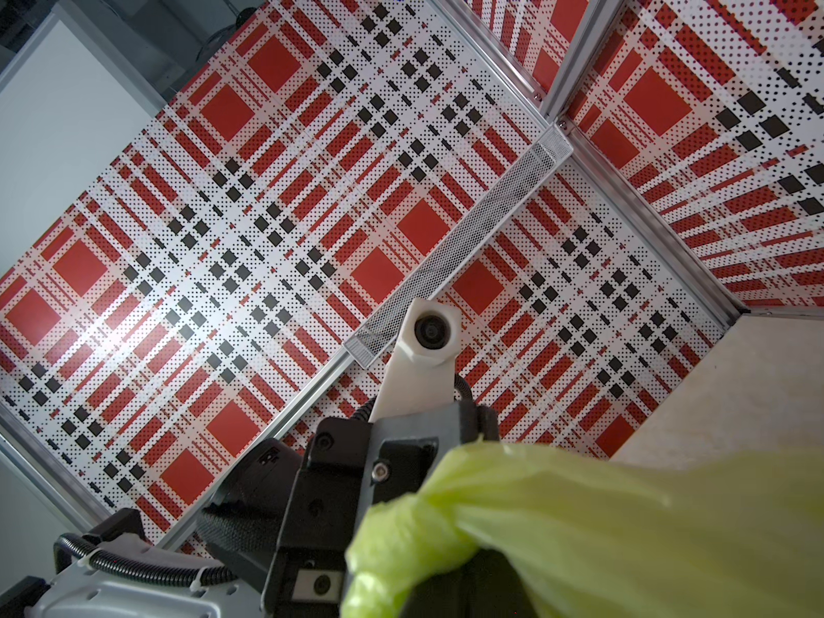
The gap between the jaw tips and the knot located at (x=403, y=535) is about 3.2 cm.
